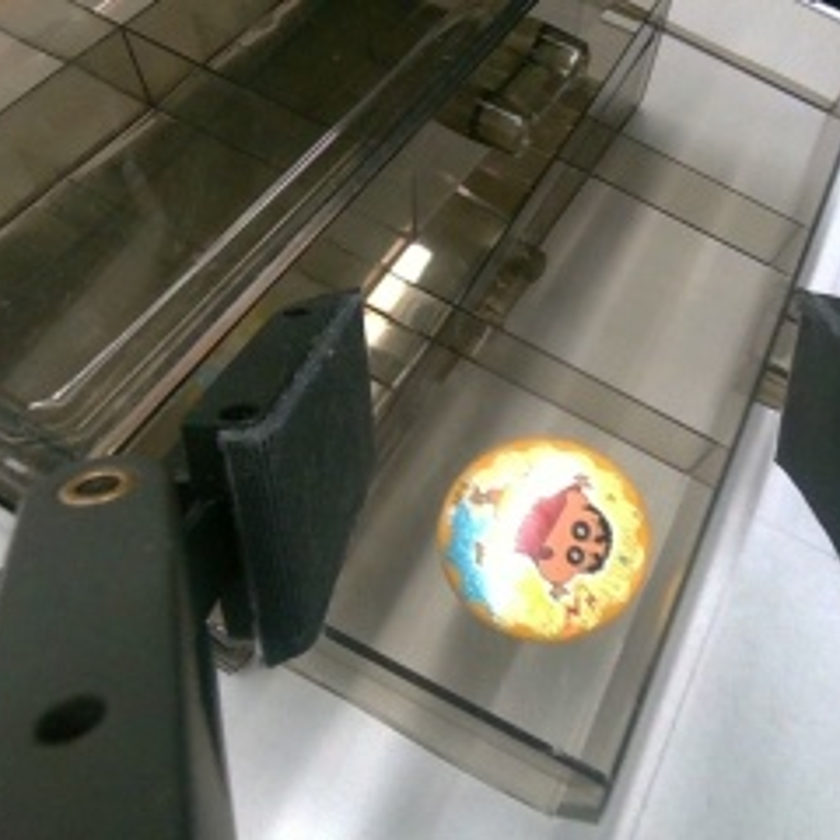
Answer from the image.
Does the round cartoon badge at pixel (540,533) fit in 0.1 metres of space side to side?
Yes
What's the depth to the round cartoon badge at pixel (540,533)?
Around 15.6 centimetres
